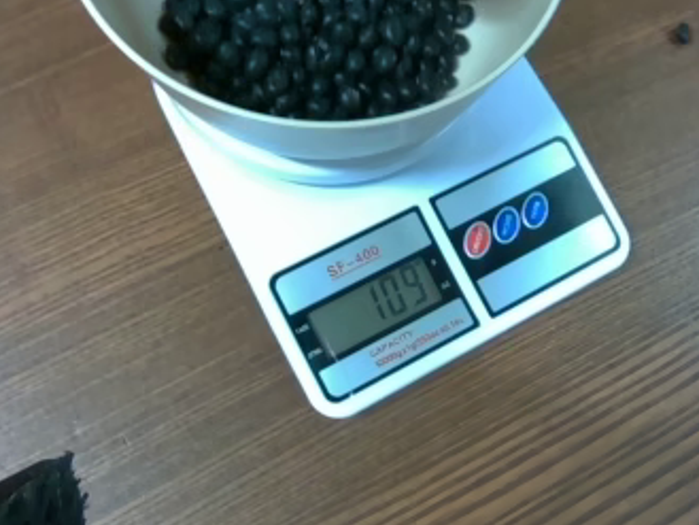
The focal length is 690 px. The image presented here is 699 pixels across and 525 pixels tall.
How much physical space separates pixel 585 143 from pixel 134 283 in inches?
8.30

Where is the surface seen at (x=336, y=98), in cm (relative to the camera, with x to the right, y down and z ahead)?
(-0.4, -6.1, 26.1)

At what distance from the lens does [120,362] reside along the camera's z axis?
28.6cm

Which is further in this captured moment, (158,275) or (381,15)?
(158,275)

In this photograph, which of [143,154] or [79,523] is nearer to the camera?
[79,523]

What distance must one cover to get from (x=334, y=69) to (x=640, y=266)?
161mm

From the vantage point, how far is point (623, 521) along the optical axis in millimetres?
272

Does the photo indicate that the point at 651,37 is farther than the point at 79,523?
Yes

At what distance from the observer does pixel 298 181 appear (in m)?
0.279

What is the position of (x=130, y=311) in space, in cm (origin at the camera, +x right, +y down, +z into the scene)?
(-8.8, 2.0, 29.2)

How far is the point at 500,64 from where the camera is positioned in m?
0.218

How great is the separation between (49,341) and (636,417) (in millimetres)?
244

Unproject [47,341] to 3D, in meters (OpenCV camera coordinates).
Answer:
(-0.119, 0.031, 0.288)

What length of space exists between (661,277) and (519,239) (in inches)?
2.91

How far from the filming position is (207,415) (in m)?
0.281

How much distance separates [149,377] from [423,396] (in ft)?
0.363

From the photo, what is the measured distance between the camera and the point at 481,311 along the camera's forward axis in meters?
0.277

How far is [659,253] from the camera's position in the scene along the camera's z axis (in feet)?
0.994

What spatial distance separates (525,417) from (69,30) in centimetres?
26.7

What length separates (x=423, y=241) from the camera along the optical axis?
28.0cm

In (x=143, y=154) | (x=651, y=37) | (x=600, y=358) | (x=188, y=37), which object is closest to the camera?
(x=188, y=37)

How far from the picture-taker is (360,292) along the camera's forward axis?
0.907 ft

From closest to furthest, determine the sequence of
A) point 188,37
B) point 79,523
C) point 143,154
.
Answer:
point 79,523 < point 188,37 < point 143,154
